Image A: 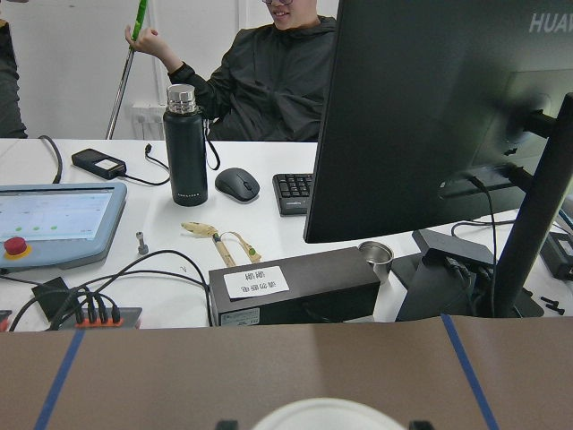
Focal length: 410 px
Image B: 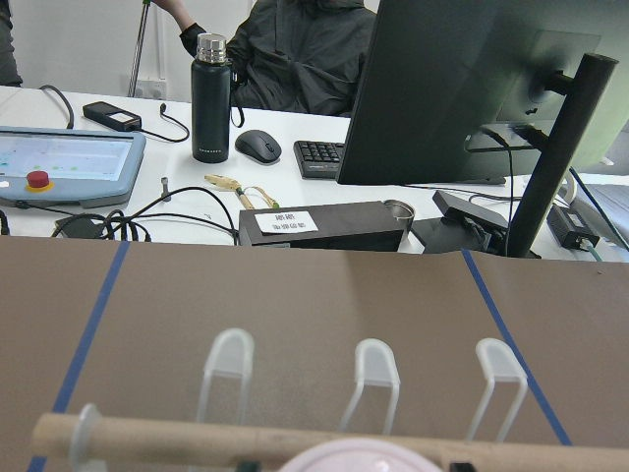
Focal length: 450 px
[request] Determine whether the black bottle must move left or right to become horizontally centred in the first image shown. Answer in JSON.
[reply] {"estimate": "right"}
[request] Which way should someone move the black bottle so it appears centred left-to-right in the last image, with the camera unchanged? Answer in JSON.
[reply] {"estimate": "right"}
